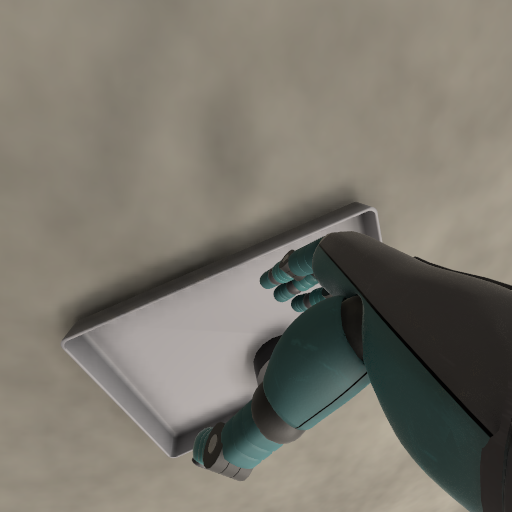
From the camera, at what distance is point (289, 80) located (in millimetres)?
240

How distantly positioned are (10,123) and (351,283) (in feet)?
0.973

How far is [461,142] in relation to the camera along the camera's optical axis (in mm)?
296

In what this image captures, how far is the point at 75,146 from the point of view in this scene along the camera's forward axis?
229 millimetres

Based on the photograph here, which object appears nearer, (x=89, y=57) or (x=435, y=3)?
(x=89, y=57)

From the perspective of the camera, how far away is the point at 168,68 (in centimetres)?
22.0

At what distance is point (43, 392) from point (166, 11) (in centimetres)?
43.2

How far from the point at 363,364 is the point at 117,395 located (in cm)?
33.4

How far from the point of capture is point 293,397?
8.2 cm

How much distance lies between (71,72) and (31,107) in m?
0.045

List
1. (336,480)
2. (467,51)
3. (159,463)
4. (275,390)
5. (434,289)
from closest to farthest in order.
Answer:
(434,289) → (275,390) → (467,51) → (159,463) → (336,480)

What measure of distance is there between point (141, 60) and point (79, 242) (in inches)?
7.02

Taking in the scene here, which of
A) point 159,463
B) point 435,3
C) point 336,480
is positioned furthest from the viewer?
point 336,480

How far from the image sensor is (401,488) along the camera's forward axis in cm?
59.8

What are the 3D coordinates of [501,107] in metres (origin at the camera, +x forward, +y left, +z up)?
(0.288, -0.278, 0.168)

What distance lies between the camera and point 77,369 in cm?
31.6

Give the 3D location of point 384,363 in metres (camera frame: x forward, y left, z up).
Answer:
(0.061, -0.031, -0.026)

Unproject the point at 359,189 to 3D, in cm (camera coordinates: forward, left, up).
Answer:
(29.4, -11.9, 7.7)

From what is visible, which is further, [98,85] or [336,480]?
[336,480]

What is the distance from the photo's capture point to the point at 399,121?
0.273 meters

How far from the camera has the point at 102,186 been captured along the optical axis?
0.245 metres

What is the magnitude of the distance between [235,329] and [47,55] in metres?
0.318
